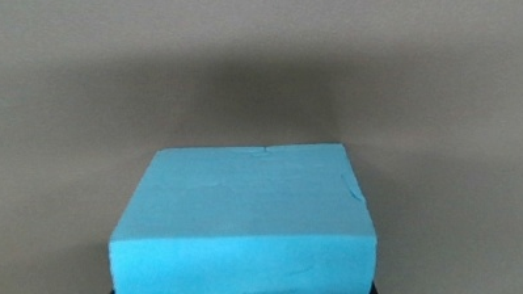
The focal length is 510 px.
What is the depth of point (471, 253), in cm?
18.4
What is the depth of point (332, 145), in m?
0.170
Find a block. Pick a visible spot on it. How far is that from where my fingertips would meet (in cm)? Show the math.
Where the fingertips would meet: pixel (250, 282), depth ≈ 16.4 cm
Block: pixel (244, 247), depth ≈ 11.6 cm
Forward = object depth − fingertip depth = 11.6 − 16.4 = -4.8 cm
Right of the fingertips ≈ 0.2 cm
Down from the fingertips ≈ -2.6 cm
Straight-line distance = √(forward² + right² + down²) = √((-4.8)² + 0.2² + (-2.6)²) = 5.5 cm
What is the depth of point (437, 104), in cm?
16.9
